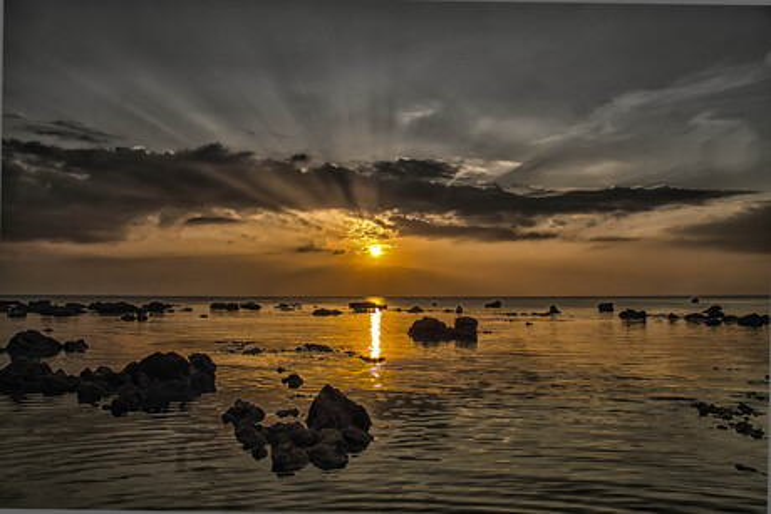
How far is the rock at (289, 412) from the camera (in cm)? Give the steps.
Edge pixels: (275, 413), (300, 412)
Physical size ≈ 36.3 cm
Size in the image = sqrt((300 - 275)^2 + (413 - 412)^2) = 25 px
Focal length ≈ 580 px
Depth = focal length * physical size / size in the image = 580 * 36.3 / 25 = 842.2 cm
